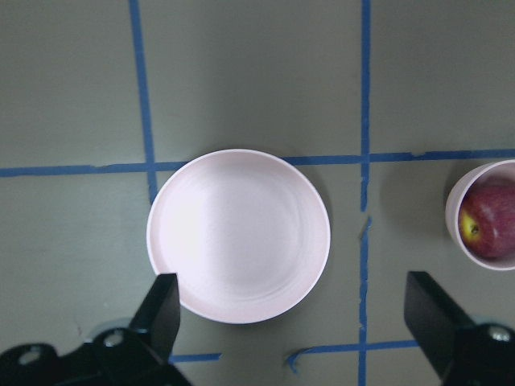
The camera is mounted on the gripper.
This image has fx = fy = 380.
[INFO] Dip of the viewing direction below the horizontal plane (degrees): 79 degrees
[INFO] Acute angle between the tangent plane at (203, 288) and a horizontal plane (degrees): 31 degrees
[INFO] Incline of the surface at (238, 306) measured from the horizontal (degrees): 49 degrees
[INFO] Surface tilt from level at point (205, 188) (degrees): 12 degrees
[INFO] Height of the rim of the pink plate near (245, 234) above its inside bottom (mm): 25 millimeters
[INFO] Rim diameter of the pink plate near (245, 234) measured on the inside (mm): 188 millimeters
